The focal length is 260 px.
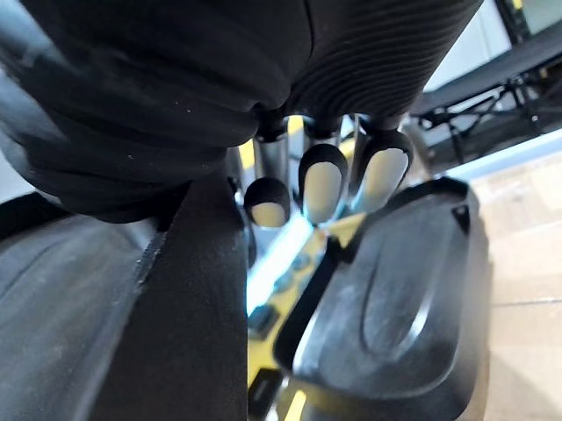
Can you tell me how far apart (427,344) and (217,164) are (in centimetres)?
23.3

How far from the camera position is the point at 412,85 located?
2.84 inches

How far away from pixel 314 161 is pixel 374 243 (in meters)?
0.312

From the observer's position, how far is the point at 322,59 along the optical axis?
0.212 feet

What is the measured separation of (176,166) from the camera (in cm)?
6.9

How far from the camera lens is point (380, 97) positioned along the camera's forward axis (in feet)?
0.252

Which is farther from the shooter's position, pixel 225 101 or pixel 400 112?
pixel 400 112

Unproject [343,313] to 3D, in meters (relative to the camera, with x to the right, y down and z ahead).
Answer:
(0.078, 0.104, 0.300)

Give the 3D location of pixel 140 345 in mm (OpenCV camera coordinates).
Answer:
(-20, 19, 40)

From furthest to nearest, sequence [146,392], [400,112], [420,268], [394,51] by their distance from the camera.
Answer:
1. [420,268]
2. [400,112]
3. [394,51]
4. [146,392]

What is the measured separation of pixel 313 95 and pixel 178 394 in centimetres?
7.9

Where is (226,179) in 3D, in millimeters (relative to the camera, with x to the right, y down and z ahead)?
(-19, -16, 103)

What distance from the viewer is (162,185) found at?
0.074 meters

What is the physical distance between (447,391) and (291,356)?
0.152m

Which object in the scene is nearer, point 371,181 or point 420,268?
point 371,181

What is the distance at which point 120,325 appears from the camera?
3.8 cm

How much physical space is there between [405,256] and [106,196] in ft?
1.055

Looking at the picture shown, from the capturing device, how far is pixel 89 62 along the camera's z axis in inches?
1.82

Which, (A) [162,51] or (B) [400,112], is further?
(B) [400,112]

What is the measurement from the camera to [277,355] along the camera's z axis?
0.267m

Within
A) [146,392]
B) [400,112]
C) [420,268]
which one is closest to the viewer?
[146,392]

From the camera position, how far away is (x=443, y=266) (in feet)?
0.891
